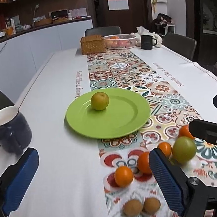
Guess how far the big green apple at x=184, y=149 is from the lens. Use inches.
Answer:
about 9.1 inches
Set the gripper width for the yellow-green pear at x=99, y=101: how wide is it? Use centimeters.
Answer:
about 4.8 centimeters
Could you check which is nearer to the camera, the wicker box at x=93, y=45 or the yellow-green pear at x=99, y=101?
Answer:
the yellow-green pear
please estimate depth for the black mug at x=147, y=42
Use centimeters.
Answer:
about 92.1 centimeters
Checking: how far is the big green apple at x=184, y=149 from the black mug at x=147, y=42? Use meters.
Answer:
about 0.884 meters
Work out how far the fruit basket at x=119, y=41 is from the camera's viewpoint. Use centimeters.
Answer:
about 96.8 centimeters
